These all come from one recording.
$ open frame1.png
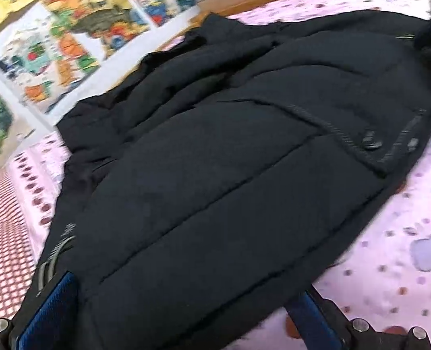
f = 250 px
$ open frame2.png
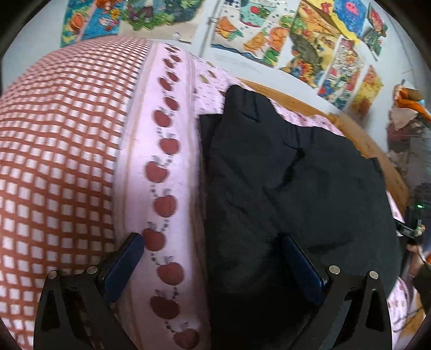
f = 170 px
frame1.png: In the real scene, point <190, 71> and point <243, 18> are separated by 35.7 centimeters, point to point.
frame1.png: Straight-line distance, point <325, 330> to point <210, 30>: 60.3 centimeters.
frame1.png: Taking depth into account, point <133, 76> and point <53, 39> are 48.6 centimeters apart.
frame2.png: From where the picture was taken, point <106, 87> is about 9.5 centimeters away.
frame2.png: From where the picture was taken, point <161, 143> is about 11.9 centimeters away.
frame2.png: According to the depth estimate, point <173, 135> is 13.0 centimeters from the camera.
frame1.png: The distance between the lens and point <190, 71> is 33.5 centimeters.
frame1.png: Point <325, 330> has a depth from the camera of 6.3 centimeters.
